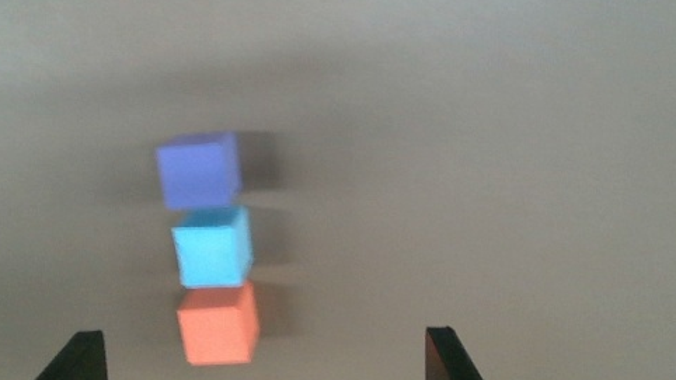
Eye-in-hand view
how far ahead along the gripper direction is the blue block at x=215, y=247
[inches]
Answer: 13.9 inches
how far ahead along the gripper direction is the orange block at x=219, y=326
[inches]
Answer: 14.2 inches
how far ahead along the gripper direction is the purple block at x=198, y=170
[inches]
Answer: 13.5 inches
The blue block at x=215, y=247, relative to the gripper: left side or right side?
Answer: Left
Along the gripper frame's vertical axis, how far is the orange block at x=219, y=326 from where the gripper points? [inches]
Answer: Down 6.7 inches
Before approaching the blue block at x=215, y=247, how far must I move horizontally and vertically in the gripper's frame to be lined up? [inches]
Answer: Left 2.7 inches and down 3.4 inches
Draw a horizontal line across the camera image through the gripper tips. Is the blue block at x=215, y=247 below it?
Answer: No
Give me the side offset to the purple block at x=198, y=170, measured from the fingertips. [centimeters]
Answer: Left 8.2 centimeters
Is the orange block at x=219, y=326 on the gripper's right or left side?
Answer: Left
